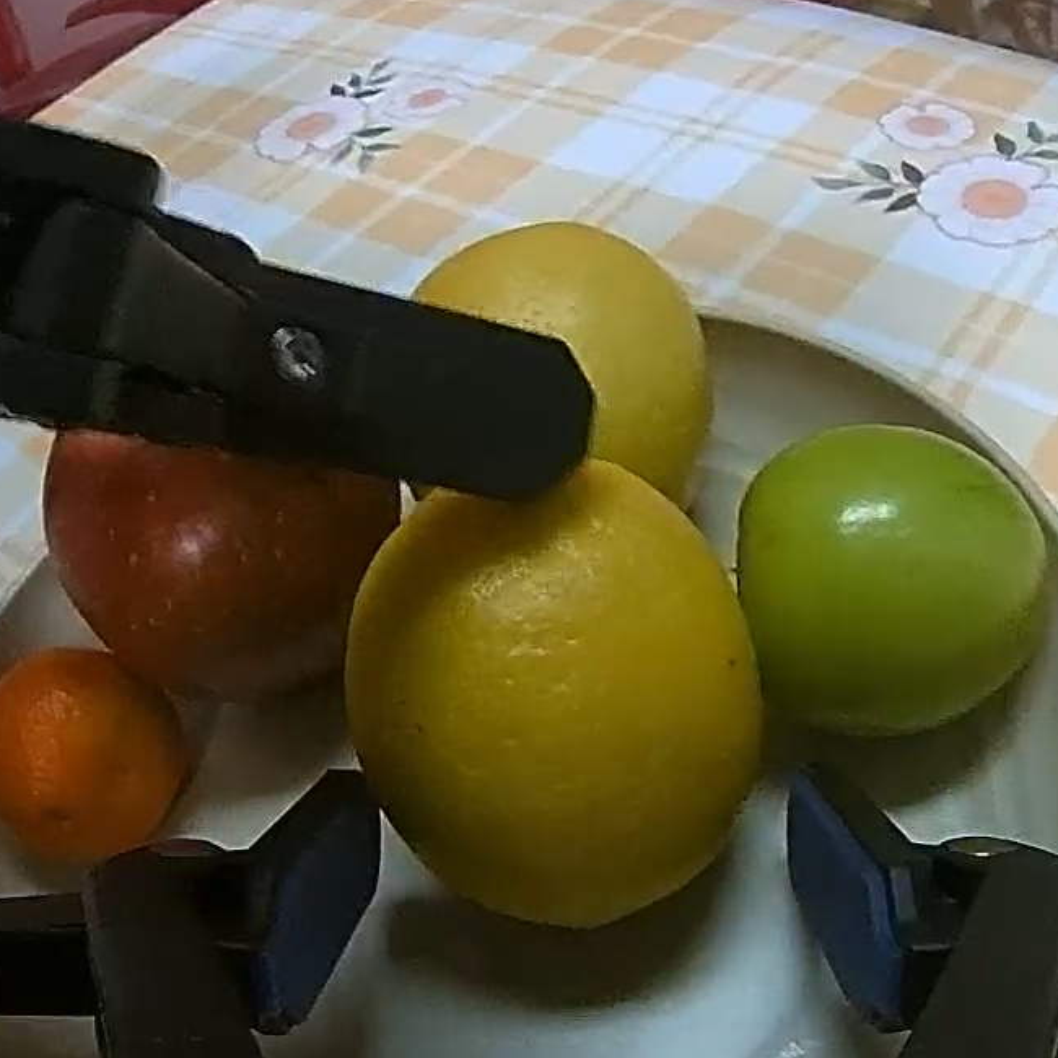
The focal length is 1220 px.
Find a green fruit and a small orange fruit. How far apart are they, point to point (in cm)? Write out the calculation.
Green fruit: at (887, 554), depth ≈ 15.9 cm
Small orange fruit: at (83, 752), depth ≈ 17.9 cm
Difference across the image ≈ 12.4 cm
Depth difference = 17.9 - 15.9 = 2.0 cm
Straight-line distance = √(difference across the image² + depth difference²) = √(12.4² + 2.0²) = 12.6 cm
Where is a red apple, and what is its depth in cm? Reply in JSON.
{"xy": [218, 570], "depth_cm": 17.2}
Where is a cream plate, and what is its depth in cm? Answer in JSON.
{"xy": [699, 1009], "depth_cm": 16.1}
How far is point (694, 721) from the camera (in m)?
0.128
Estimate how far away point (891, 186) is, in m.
0.290
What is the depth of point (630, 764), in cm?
12.5
